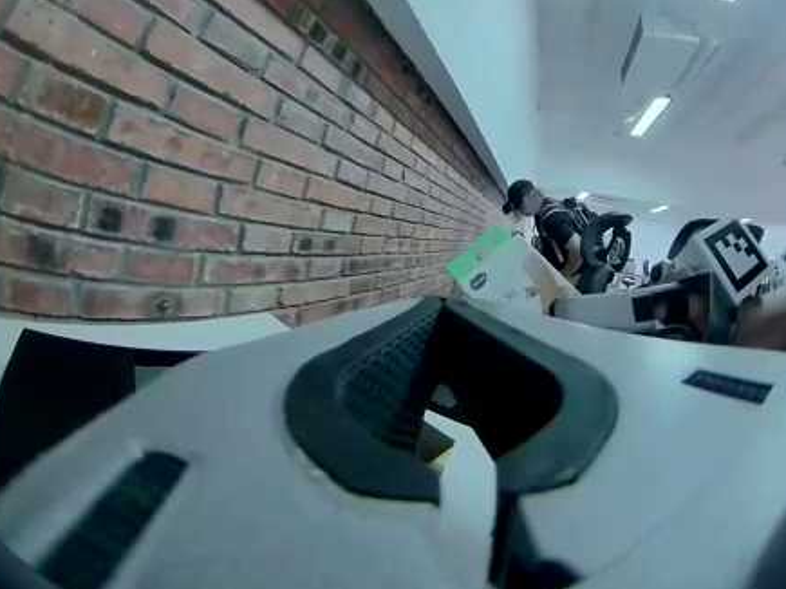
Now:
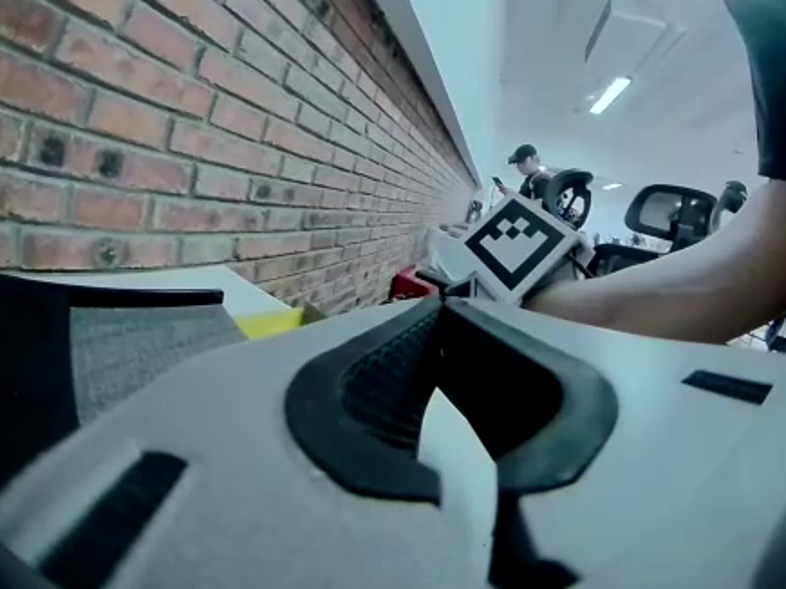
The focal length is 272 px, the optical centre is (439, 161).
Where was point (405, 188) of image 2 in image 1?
[443, 228]
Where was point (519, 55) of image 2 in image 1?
[554, 82]
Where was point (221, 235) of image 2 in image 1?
[266, 286]
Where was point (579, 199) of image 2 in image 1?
[618, 239]
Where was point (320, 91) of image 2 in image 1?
[358, 146]
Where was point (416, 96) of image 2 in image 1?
[452, 137]
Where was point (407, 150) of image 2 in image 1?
[444, 191]
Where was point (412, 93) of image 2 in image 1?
[448, 134]
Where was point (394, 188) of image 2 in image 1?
[432, 229]
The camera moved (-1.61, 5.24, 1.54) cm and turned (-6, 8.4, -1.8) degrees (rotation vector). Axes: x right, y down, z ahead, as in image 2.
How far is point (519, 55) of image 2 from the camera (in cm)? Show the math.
Same point in image 1: (554, 82)
Lens distortion: small
Without the rotation = (554, 82) rotated by (6, -8.4, 1.8) degrees = (515, 58)
Parallax in x = 515 - 519 = -4 px, too small to triangulate
Depth by eye ≈ 352.1 cm
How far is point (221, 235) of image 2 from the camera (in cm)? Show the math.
Same point in image 1: (266, 286)
Lens distortion: too large to triangulate
Depth by eye ≈ 41.0 cm
